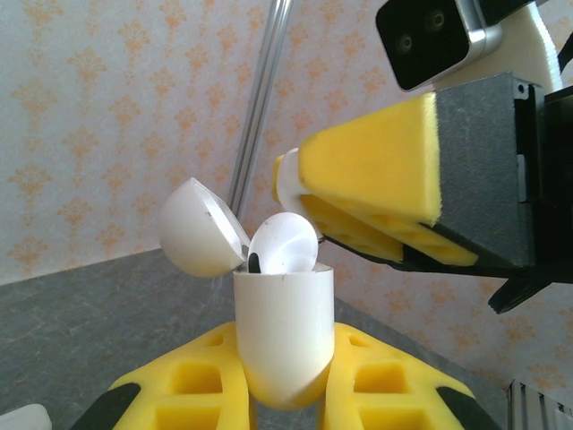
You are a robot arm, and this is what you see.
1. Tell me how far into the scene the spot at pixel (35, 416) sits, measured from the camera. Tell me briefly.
34.8 cm from the camera.
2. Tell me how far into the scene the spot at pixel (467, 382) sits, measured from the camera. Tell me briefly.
61.5 cm from the camera.
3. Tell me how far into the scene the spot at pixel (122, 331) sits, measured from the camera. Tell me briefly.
51.3 cm from the camera.
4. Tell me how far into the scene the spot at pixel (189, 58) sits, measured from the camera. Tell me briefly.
69.4 cm from the camera.
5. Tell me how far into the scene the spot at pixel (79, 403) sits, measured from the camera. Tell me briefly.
39.2 cm from the camera.
